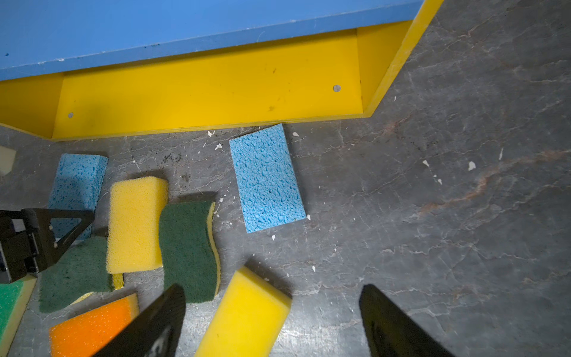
Which way would a fan aimed from the orange sponge at pixel 80,336 at the plain yellow rectangular foam sponge at pixel 252,311 push the air, right or left as seen by the camera?
1) right
2) left
Answer: 1)
Suppose the lens faces north horizontally: is the orange sponge at pixel 80,336 more to the east or west of the image centre?
1) east
2) west
Answer: 2)
